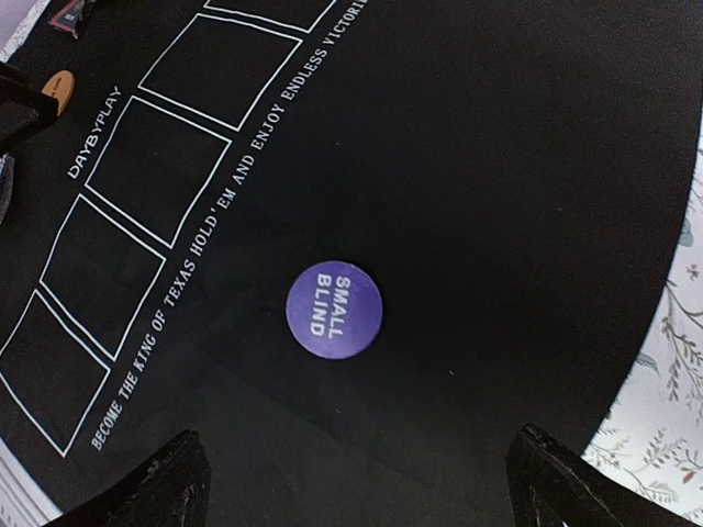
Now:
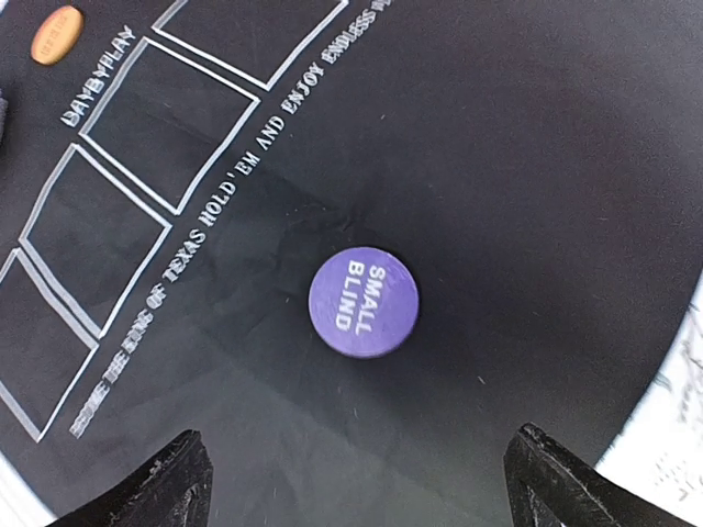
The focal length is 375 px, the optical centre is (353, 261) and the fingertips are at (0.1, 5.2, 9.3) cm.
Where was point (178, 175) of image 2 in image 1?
[169, 214]
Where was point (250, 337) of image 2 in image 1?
[240, 350]
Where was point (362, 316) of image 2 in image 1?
[333, 322]
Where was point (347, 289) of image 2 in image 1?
[318, 299]
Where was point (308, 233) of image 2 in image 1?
[281, 254]
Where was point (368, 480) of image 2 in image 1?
[357, 474]
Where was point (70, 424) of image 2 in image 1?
[91, 439]
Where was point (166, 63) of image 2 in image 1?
[150, 115]
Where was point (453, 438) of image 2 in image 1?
[431, 430]
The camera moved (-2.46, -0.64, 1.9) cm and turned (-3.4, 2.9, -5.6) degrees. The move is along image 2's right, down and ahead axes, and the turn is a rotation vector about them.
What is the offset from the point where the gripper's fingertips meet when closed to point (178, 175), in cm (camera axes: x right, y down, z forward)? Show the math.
Match in image 1: (169, 214)
Lens distortion: too large to triangulate
Depth by eye ≈ 16.9 cm
Right of the camera ≈ -8.7 cm
Down from the camera ≈ -4.3 cm
Offset = (right, down, depth) - fingertips = (-8.7, -4.3, 16.9) - (0.1, 5.2, 9.3) = (-8.8, -9.5, 7.6) cm
Between the fingers? no
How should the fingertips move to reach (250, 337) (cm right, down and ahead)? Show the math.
Match in image 1: (240, 350)
Lens distortion: too large to triangulate
Depth by eye ≈ 16.3 cm
Right of the camera ≈ -4.7 cm
Down from the camera ≈ 3.4 cm
Offset = (right, down, depth) - fingertips = (-4.7, 3.4, 16.3) - (0.1, 5.2, 9.3) = (-4.8, -1.8, 7.0) cm
Between the fingers? no
